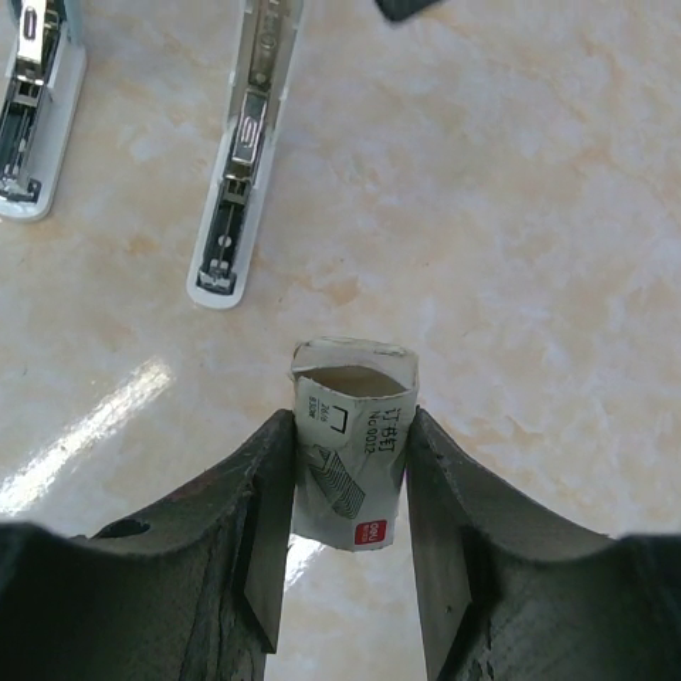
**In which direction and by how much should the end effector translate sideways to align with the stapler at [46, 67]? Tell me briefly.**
Something like 15.1 cm left.

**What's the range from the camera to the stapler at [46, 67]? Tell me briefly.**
That's 26.7 cm.

